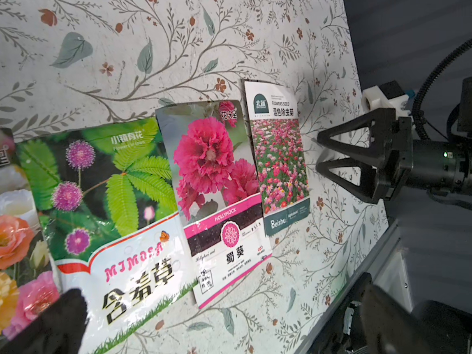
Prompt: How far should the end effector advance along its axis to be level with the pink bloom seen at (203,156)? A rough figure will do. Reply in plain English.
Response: Around 0.18 metres forward.

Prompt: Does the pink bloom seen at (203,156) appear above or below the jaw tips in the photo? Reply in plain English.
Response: The pink bloom seen at (203,156) appears above the jaw tips in the photo.

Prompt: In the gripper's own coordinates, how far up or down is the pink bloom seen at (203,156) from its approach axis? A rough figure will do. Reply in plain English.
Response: The gripper should go 0.05 metres down.

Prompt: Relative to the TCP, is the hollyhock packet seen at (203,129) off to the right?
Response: No

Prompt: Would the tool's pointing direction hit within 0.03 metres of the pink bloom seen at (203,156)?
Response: No

